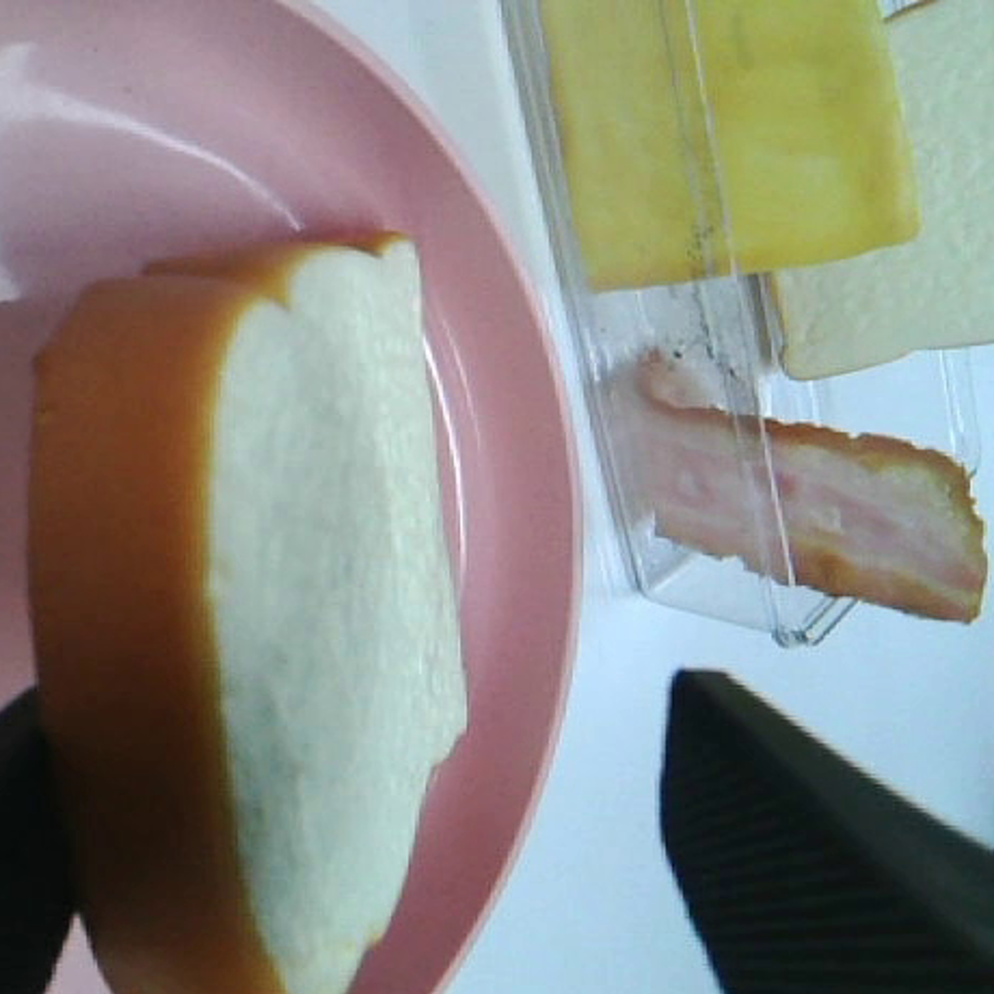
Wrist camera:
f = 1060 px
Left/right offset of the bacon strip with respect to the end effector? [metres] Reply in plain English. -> I need to move sideways to line up with the bacon strip, and the move is 0.117 metres to the right.
